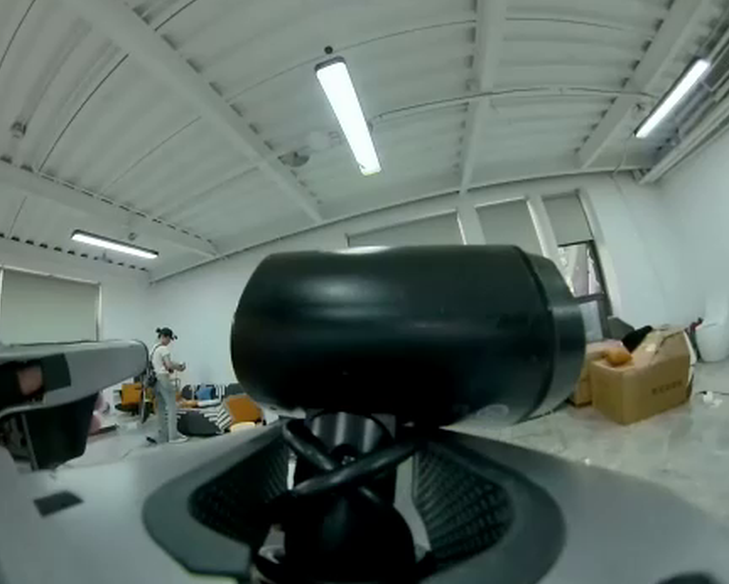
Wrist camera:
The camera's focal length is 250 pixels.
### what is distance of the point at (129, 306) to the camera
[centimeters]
About 363 cm.

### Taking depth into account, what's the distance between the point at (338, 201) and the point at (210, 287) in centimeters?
About 253 cm.

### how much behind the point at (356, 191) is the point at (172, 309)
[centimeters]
About 89 cm.

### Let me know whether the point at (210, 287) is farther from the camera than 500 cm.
No.

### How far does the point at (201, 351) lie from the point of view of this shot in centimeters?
About 365 cm.

